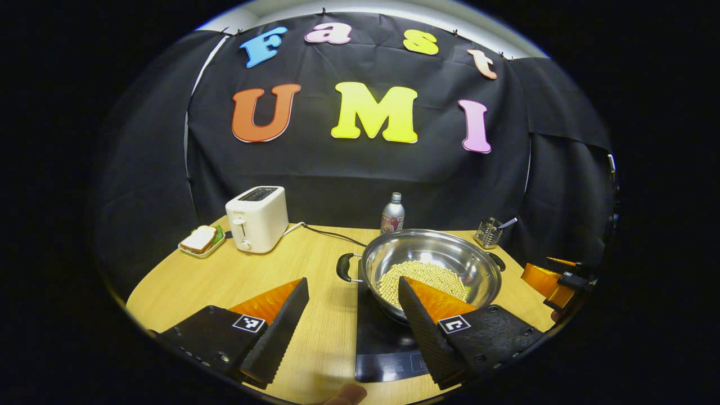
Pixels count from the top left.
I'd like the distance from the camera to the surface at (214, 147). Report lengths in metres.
0.578 metres
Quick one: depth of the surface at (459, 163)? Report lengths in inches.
26.5 inches
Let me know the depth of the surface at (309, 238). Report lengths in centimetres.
55.7 centimetres
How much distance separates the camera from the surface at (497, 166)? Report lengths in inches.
25.6 inches
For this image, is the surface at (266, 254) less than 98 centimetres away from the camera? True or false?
true
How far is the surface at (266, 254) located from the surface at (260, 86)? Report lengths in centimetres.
75.0 centimetres
